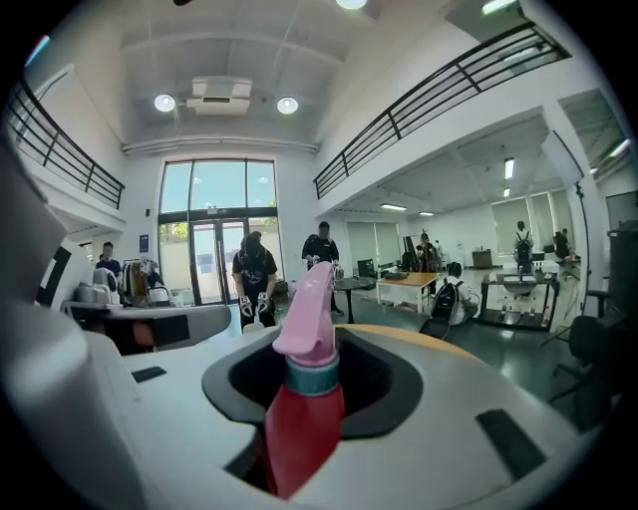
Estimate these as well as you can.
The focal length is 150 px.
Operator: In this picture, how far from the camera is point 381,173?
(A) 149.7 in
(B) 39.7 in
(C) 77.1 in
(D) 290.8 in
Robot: C
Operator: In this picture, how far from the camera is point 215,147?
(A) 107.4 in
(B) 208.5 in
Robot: A
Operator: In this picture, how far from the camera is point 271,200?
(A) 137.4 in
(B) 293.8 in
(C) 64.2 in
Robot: A
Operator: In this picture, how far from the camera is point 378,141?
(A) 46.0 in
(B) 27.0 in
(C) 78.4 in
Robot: C
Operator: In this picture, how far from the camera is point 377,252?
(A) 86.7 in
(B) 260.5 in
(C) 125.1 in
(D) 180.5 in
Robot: D
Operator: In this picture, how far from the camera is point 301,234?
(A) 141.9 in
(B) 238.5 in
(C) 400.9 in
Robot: A
